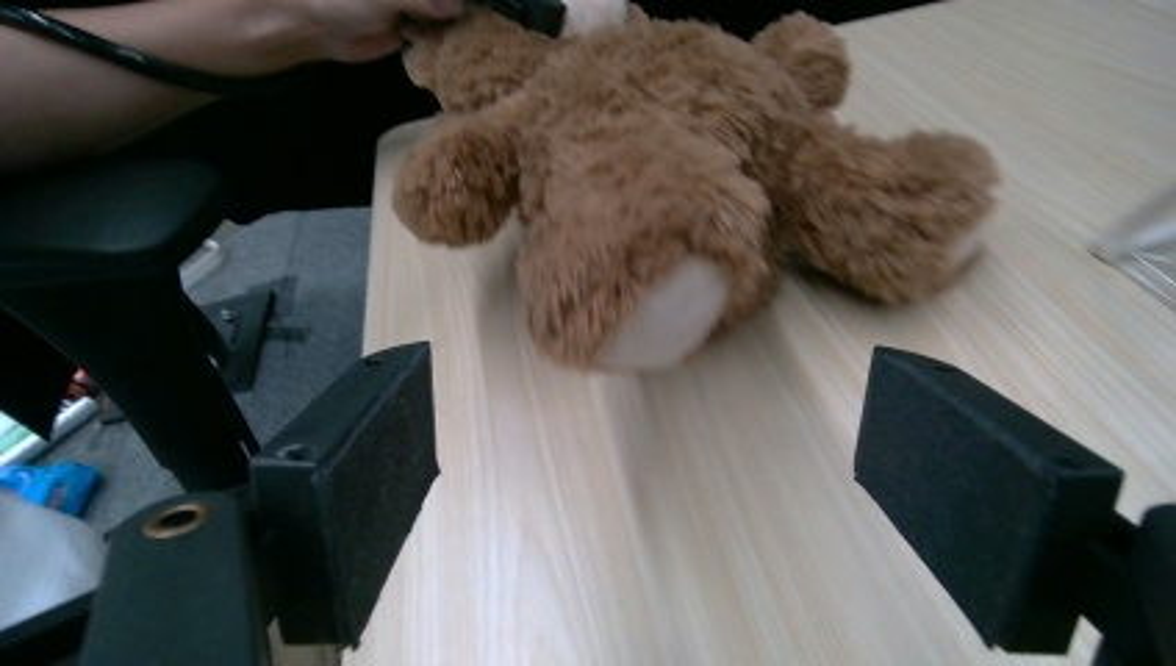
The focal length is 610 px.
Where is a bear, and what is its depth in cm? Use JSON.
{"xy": [667, 154], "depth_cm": 20.5}
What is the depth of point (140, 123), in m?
0.372
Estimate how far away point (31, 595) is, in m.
0.263
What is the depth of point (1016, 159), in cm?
34.0
